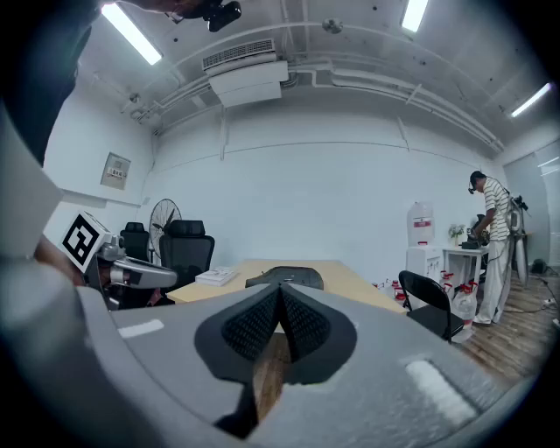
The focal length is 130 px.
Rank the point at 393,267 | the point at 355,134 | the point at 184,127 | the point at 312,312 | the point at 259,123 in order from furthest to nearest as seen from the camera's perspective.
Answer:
the point at 184,127
the point at 259,123
the point at 355,134
the point at 393,267
the point at 312,312

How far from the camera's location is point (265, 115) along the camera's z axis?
59.28 inches

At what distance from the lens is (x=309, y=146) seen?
1392 mm

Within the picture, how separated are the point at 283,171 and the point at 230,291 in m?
1.257

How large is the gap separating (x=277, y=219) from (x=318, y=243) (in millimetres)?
489

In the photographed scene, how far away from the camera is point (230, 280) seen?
27.95 inches

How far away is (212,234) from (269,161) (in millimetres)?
1103

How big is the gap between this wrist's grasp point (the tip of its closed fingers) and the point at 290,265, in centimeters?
105.5

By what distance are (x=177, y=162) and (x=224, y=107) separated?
43.30 inches

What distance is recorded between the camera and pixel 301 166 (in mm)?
1390

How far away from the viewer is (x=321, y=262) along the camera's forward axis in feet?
3.865

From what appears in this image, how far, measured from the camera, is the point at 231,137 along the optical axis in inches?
61.10

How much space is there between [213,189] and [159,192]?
1.137 meters

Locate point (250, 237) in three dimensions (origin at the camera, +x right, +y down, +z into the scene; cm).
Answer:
(-32.9, 19.4, 141.6)

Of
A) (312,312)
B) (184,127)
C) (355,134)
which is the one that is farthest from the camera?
(184,127)

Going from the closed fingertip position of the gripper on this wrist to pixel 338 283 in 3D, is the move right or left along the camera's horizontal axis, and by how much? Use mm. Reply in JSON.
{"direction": "right", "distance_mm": 332}

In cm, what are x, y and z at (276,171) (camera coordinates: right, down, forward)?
(-4.3, -53.5, 142.6)

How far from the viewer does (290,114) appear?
145.5cm

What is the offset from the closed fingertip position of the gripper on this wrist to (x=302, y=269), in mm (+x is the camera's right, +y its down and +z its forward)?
(141, 258, 678)

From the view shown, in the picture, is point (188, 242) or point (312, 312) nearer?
point (312, 312)

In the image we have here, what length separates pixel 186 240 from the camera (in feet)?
3.392

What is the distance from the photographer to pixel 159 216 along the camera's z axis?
1.241 meters

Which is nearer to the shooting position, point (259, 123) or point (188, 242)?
point (188, 242)

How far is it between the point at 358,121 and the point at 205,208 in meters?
2.258

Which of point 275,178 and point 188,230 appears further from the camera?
point 275,178

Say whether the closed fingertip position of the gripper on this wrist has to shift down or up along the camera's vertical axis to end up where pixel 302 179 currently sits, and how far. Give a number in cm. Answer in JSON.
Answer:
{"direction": "up", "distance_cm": 48.4}

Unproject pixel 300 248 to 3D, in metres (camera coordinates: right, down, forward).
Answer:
(0.204, 0.291, 1.334)
